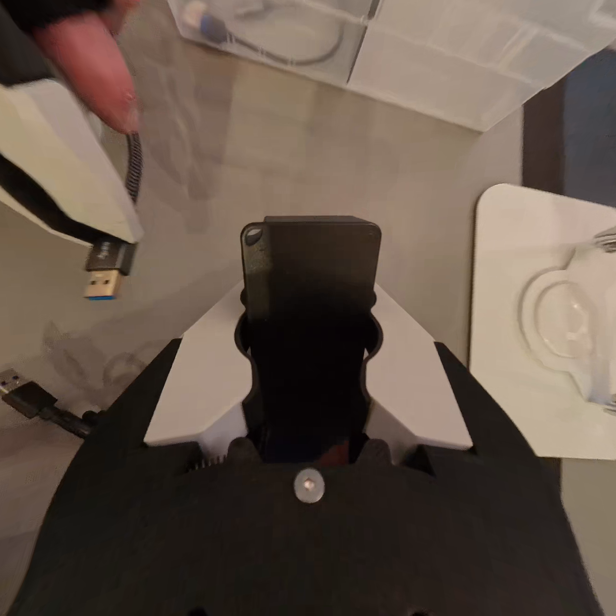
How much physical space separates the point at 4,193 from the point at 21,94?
51mm

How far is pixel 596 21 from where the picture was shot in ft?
0.46

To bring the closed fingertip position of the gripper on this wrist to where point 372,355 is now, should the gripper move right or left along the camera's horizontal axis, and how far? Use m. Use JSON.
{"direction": "right", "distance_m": 0.021}

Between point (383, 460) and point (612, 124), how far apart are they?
414mm

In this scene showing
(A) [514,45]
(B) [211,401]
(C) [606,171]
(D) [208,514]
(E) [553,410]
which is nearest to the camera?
(D) [208,514]

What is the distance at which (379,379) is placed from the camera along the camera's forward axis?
0.08 metres

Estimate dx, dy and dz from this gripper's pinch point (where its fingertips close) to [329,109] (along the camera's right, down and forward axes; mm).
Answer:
(17, -148, 60)

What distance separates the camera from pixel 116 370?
17.2 centimetres

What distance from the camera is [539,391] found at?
0.21 meters

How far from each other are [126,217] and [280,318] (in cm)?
7.6

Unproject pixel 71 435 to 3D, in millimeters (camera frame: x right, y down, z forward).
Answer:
(-151, 81, 164)

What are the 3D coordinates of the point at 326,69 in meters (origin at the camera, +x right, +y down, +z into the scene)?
(0.014, -0.181, 0.196)

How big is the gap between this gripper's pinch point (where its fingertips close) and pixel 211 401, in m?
0.10

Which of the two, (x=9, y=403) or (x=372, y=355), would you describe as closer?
(x=372, y=355)

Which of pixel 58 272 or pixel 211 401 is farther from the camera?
pixel 58 272

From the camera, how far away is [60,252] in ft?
0.57

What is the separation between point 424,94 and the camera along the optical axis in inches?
7.96

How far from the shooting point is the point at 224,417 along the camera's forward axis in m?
0.07

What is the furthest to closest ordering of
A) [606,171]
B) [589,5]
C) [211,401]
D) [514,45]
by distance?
[606,171] → [514,45] → [589,5] → [211,401]

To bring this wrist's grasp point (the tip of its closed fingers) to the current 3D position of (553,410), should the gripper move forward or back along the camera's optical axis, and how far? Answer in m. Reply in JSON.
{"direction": "forward", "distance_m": 0.063}

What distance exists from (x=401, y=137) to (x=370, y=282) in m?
0.20

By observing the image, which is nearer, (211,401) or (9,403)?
(211,401)

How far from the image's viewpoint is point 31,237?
0.561 feet

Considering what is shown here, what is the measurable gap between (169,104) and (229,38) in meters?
0.06

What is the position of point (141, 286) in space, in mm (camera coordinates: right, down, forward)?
(-115, -15, 179)

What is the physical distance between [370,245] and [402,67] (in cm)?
18.2

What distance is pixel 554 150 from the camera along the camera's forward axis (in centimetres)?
24.4
